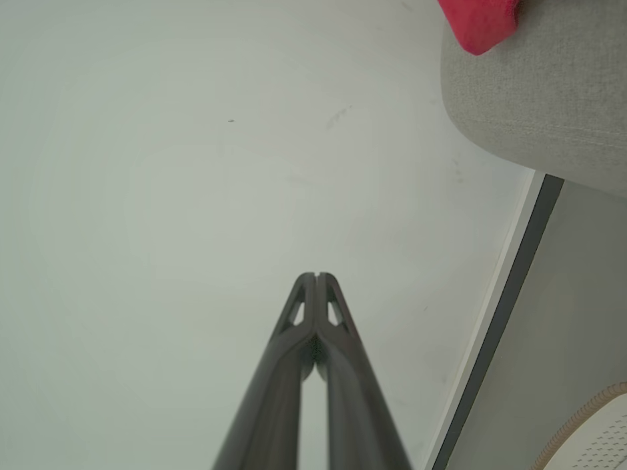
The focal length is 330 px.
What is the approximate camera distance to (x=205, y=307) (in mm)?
636

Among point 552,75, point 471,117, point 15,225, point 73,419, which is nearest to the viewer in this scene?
point 552,75

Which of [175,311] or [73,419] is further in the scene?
[73,419]

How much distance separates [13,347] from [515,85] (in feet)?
3.107

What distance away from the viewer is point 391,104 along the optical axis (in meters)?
0.527

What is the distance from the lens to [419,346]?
0.690 m

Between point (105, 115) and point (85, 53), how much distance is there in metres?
0.087

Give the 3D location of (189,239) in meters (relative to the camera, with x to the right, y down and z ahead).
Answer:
(-0.224, 0.008, 0.588)

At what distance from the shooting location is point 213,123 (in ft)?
1.727

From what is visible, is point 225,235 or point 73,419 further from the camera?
point 73,419

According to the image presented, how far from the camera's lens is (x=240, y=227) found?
584mm

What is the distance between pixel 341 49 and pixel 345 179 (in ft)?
0.626

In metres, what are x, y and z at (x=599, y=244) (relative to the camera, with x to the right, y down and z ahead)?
(0.464, 0.014, 0.503)

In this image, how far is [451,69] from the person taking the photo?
34.7cm

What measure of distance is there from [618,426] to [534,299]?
0.337 meters

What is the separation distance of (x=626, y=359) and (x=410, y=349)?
0.364m

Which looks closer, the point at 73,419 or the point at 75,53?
the point at 75,53

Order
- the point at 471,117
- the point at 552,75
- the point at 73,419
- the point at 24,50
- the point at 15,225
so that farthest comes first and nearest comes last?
1. the point at 73,419
2. the point at 15,225
3. the point at 24,50
4. the point at 471,117
5. the point at 552,75

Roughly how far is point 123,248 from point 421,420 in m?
0.777

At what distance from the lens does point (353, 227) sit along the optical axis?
59.2 centimetres

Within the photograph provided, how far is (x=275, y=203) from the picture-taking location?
1.878 ft

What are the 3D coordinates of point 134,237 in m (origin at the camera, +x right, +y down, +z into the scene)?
(-0.321, 0.005, 0.583)

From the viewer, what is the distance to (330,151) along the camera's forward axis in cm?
54.8
